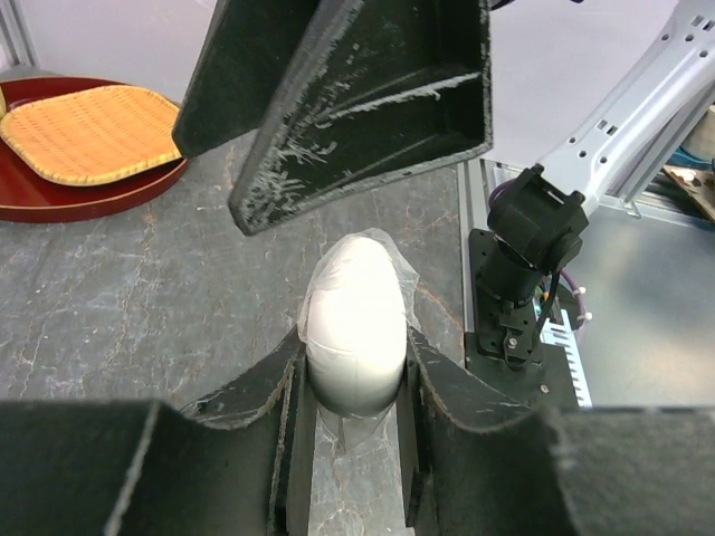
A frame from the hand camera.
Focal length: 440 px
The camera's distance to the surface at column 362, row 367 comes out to 9.7 centimeters.
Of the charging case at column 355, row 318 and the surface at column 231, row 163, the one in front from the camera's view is the charging case at column 355, row 318.
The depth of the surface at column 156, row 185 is 50.4 centimeters.
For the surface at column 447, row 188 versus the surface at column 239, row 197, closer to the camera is the surface at column 239, row 197.
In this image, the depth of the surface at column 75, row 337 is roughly 37.5 centimeters.
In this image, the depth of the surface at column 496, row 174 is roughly 71.5 centimeters.
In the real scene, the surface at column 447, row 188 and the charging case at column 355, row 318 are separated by 58.5 centimeters, point to point.
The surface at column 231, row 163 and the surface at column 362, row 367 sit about 55.6 centimeters from each other.
